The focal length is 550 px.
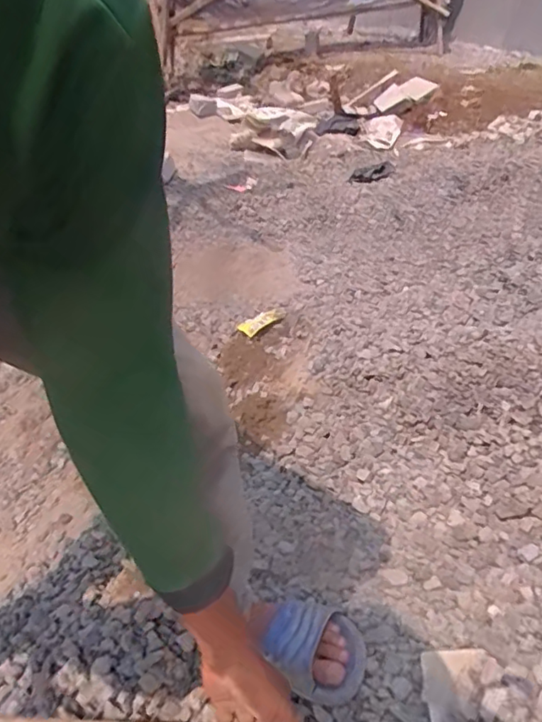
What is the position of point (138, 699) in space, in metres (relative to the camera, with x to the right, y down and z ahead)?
(-0.191, 0.488, 0.796)

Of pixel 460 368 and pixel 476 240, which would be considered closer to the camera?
pixel 460 368

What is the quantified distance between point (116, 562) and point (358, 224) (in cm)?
178.4

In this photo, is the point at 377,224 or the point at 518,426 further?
the point at 377,224

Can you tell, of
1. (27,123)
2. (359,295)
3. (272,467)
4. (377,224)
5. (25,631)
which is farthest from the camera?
(377,224)

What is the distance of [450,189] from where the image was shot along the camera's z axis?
2.56m

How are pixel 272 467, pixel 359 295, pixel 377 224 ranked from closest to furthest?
pixel 272 467
pixel 359 295
pixel 377 224

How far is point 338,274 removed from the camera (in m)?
1.92

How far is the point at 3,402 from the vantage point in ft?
5.29

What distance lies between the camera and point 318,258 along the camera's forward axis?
6.754 ft

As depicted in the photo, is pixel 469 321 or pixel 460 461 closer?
pixel 460 461

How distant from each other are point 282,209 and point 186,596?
7.657ft

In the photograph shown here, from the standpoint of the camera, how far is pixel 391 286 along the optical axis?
180.7 cm

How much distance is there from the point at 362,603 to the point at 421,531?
176mm

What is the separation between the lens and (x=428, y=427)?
1098 mm

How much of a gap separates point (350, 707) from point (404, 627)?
120 millimetres

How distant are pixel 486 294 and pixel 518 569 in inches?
35.85

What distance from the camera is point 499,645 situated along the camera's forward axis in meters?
0.66

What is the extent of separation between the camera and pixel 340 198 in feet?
8.68

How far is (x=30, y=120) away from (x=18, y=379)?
163.3cm

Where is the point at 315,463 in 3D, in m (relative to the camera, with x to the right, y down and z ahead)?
(0.092, 0.212, 1.144)

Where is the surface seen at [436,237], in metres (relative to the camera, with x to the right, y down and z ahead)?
(0.652, -0.488, 2.177)

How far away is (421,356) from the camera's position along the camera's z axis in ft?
3.86
